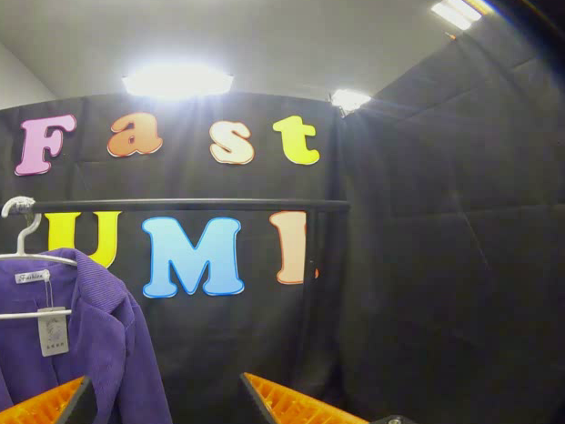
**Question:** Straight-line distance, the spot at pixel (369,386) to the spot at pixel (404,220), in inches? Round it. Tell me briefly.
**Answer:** The 3D distance between the spot at pixel (369,386) and the spot at pixel (404,220) comes to 26in.

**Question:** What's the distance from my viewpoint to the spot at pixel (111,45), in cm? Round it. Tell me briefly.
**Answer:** The estimated depth of the spot at pixel (111,45) from the camera is 206cm.

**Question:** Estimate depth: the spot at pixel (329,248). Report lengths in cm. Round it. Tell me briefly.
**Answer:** The estimated depth of the spot at pixel (329,248) from the camera is 121cm.

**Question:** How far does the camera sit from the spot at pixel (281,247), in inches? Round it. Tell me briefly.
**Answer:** The camera is separated from the spot at pixel (281,247) by 46in.

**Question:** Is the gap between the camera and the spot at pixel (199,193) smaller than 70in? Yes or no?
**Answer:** Yes.

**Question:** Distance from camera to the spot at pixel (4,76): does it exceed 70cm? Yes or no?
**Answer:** Yes.

